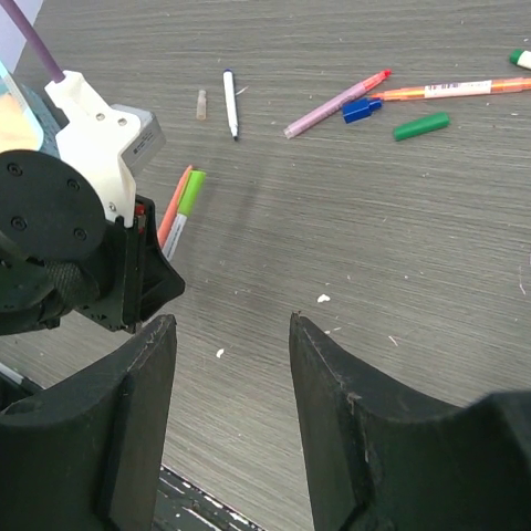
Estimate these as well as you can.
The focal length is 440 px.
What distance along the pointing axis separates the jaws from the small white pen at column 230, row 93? Around 34.9 cm forward.
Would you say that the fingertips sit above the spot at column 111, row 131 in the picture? No.
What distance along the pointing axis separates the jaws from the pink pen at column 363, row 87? Around 28.8 cm forward.
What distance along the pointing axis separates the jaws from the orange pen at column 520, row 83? Around 23.6 cm forward.
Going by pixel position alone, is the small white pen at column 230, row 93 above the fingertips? Yes.
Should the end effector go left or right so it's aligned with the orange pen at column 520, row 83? Easy: right.
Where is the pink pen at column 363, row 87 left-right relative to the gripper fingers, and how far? About 11.6 cm to the right, I think.
